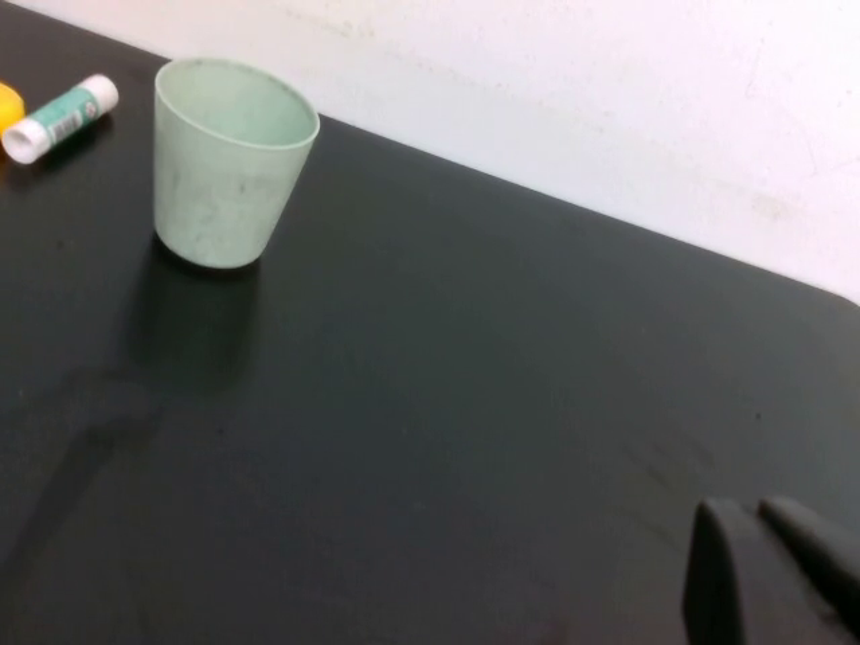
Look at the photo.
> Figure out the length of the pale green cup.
106 millimeters
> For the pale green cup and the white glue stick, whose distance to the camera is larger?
the white glue stick
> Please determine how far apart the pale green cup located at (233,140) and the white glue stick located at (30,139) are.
140 millimeters
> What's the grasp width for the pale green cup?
71 millimeters
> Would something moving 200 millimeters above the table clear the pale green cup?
yes
